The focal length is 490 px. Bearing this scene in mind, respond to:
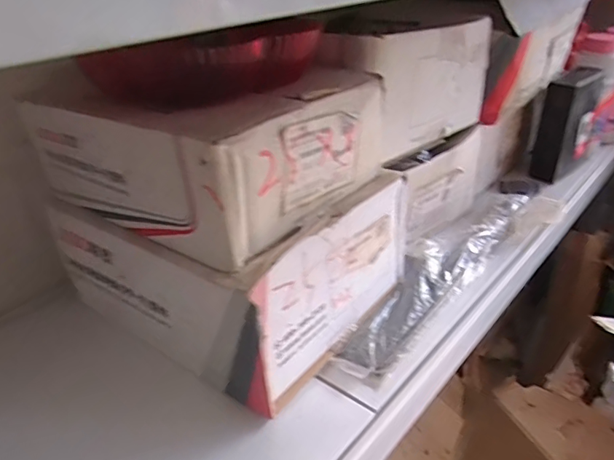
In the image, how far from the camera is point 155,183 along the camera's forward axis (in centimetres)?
35.6

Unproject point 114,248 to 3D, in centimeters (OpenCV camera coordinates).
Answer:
(-16.8, 1.6, 43.3)

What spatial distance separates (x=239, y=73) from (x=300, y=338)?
0.21 metres

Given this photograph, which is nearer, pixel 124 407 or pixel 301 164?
pixel 301 164

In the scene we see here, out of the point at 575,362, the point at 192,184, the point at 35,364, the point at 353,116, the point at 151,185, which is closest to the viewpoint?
the point at 192,184

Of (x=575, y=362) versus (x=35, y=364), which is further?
(x=575, y=362)

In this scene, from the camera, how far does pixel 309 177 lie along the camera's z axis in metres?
0.38

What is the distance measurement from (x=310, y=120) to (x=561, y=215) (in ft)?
1.43

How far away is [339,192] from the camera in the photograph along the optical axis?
433 millimetres

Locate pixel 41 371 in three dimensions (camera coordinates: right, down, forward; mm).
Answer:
(-296, 158, 551)

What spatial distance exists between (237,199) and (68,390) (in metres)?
0.38

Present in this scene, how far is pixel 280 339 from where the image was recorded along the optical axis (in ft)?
1.29

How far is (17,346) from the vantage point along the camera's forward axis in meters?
0.54

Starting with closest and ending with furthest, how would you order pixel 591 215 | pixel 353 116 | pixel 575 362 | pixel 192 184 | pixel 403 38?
pixel 192 184 < pixel 353 116 < pixel 403 38 < pixel 575 362 < pixel 591 215

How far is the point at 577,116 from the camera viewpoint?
77.6cm

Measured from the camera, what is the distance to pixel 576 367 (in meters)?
0.65

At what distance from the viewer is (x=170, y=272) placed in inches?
15.22

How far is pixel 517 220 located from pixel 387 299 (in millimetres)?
234

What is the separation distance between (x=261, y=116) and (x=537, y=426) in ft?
1.71

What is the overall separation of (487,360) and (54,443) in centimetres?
79.8

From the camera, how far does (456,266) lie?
542mm

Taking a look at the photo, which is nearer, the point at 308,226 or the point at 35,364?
the point at 308,226

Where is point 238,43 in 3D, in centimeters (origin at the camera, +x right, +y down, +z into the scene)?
(-4.6, -12.4, 32.9)
